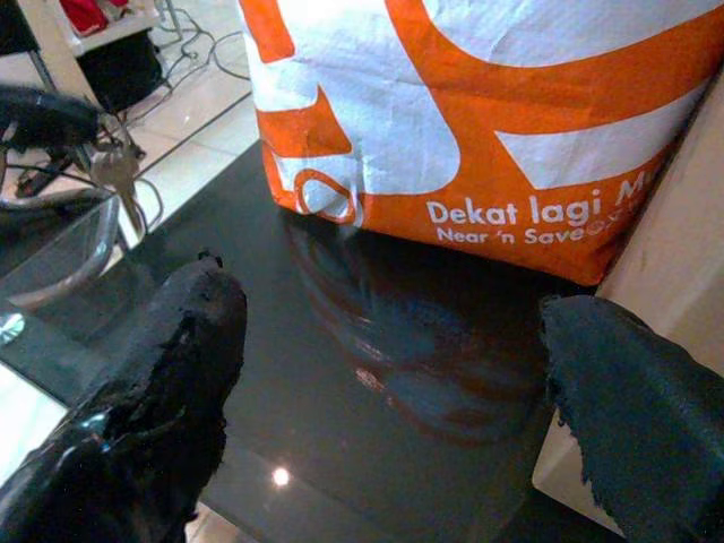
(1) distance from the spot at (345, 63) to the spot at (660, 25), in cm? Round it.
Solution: 16
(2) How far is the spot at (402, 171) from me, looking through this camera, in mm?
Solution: 294
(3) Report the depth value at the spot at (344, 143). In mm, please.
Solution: 304
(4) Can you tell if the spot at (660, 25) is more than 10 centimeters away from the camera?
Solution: yes
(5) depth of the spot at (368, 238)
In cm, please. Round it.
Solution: 38
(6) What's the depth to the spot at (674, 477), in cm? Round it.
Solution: 6
